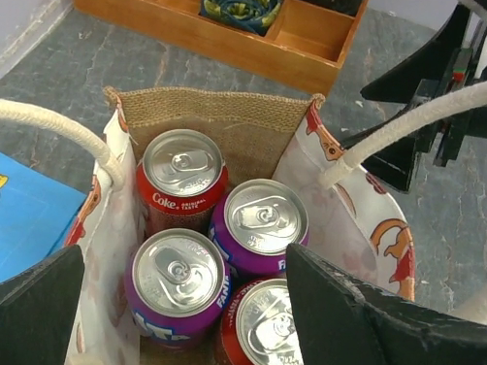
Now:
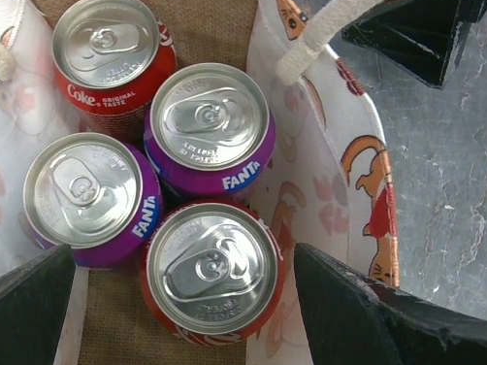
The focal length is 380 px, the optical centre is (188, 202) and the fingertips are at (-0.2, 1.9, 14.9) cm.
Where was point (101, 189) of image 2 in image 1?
[192, 271]
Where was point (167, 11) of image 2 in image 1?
[220, 140]
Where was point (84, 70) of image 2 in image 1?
[169, 183]
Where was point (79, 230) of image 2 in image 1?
[177, 303]
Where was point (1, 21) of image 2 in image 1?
[118, 150]
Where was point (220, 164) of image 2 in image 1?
[277, 251]
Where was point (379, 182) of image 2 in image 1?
[404, 247]
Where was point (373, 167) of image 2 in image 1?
[399, 239]
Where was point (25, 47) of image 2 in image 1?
[125, 166]
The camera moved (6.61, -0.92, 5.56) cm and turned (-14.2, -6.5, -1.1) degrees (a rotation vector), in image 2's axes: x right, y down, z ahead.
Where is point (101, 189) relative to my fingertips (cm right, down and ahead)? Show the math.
Same point in image 1: (192, 271)
Lens distortion: small
Corrected for the turn = (192, 271) rotated by (14.2, 6.5, 1.1) degrees = (235, 177)
Parallax in x = 235 - 101 = 134 px
Pixels from centre = 235 - 188 = 47 px
Depth = (focal length * move right - pixels from centre * move ahead) / parallax = (380 * 6.61 - 47 * 5.56) / 134 = (2511.8 - 261.32) / 134 = 2250.48 / 134 = 16.8 cm
Right of the camera = (x - centre x) * depth / focal length = (101 - 188) * 16.8 / 380 = -3.8 cm
Down from the camera = (y - centre y) * depth / focal length = (189 - 202) * 16.8 / 380 = -0.6 cm
Offset = (right, down, depth) - fingertips = (-3.8, -0.6, 16.8) - (-0.2, 1.9, 14.9) = (-3.6, -2.5, 1.9) cm
Between the fingers? no
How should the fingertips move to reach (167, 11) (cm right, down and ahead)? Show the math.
Same point in image 1: (220, 140)
Lens distortion: small
Corrected for the turn = (220, 140) rotated by (14.2, 6.5, 1.1) degrees = (271, 36)
Parallax in x = 271 - 167 = 104 px
Pixels from centre = 271 - 188 = 83 px
Depth = (focal length * move right - pixels from centre * move ahead) / parallax = (380 * 6.61 - 83 * 5.56) / 104 = (2511.8 - 461.48) / 104 = 2050.32 / 104 = 19.7 cm
Right of the camera = (x - centre x) * depth / focal length = (167 - 188) * 19.7 / 380 = -1.1 cm
Down from the camera = (y - centre y) * depth / focal length = (11 - 202) * 19.7 / 380 = -9.9 cm
Offset = (right, down, depth) - fingertips = (-1.1, -9.9, 19.7) - (-0.2, 1.9, 14.9) = (-0.9, -11.8, 4.8) cm
Between the fingers? no
